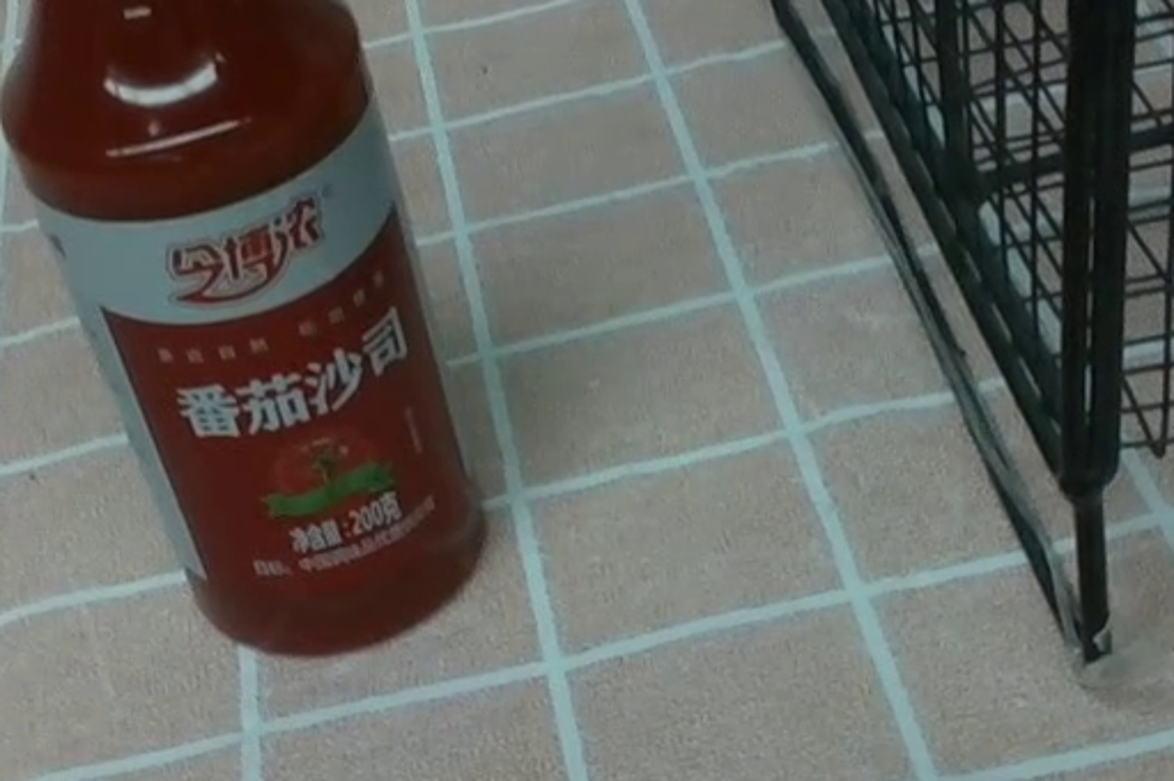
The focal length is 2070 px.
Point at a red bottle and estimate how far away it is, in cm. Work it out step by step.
Location: (189, 113)
Edges: (26, 179), (366, 82)
Size in the image = sqrt((366 - 26)**2 + (179 - 82)**2) = 354 px
Real size ~ 4.7 cm
Depth = focal length * real size / size in the image = 2070 * 4.7 / 354 = 27.5 cm
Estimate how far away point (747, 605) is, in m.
0.324
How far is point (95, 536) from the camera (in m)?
0.363
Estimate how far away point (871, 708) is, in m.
0.304
